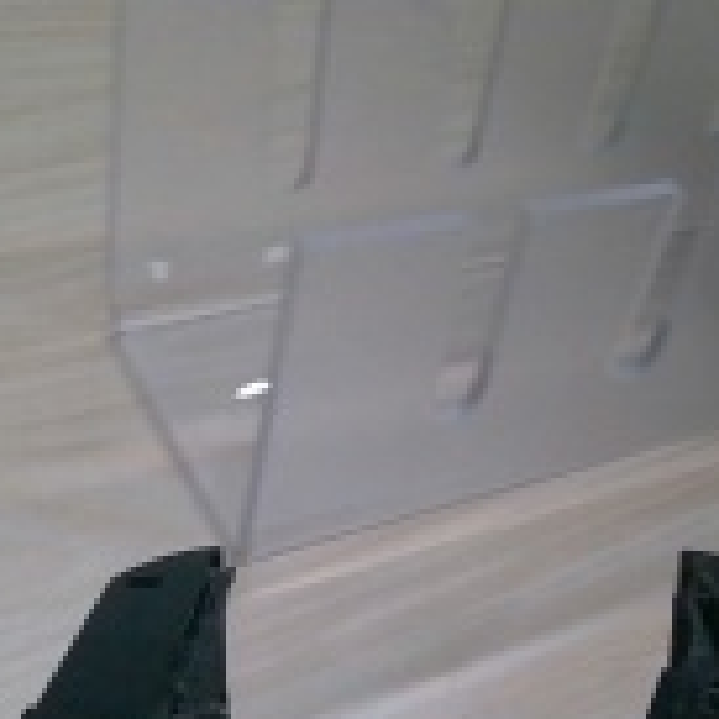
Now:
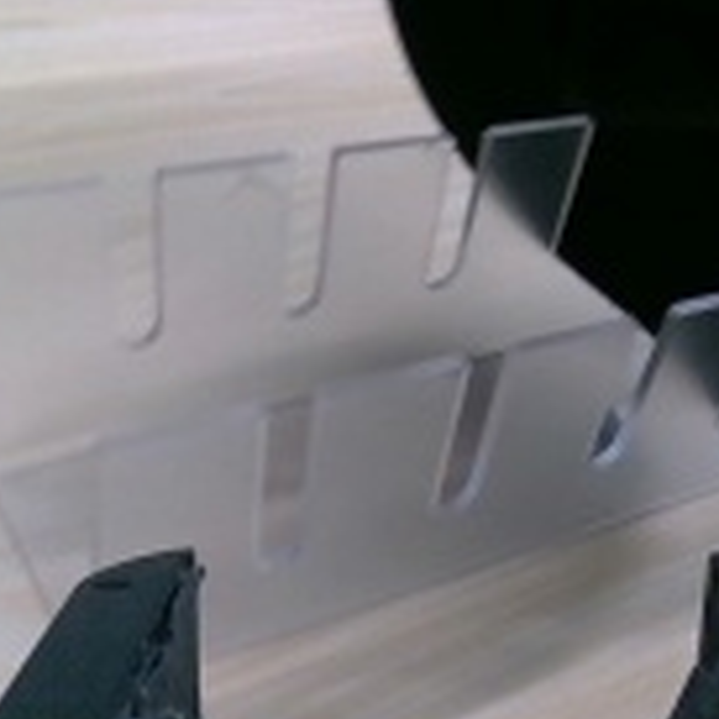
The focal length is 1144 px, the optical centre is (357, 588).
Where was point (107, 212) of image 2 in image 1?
[277, 22]
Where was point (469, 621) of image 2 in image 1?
[626, 505]
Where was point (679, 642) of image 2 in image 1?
out of view
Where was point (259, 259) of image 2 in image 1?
[424, 98]
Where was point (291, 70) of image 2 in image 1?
out of view
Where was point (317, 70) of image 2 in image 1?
out of view
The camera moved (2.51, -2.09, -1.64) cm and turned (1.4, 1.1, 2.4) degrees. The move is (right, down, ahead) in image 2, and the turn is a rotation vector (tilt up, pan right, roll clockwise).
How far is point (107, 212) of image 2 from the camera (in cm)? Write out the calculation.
Match in image 1: (277, 22)
Lens distortion: small
Corrected for the turn = (277, 22) rotated by (-1.4, -1.1, -2.4) degrees = (233, 60)
Shift in y = 60 − 212 = -152 px
Pixels from centre = 60 − 588 = -528 px
Depth = (focal length × move down − pixels from centre × move ahead) / shift = (1144 × (-2.09) − (-528) × (-1.64)) / (-152) = (-2390.96 − 865.92) / (-152) = -3256.88 / (-152) = 21.4 cm
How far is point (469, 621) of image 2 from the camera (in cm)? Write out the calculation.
Match in image 1: (626, 505)
Lens distortion: small
Corrected for the turn = (626, 505) rotated by (-1.4, -1.1, -2.4) degrees = (599, 523)
Shift in x = 599 − 469 = 130 px
Pixels from centre = 599 − 357 = 242 px
Depth = (focal length × move right − pixels from centre × move ahead) / shift = (1144 × 2.51 − 242 × (-1.64)) / 130 = (2871.44 − (-396.88)) / 130 = 3268.32 / 130 = 25.1 cm
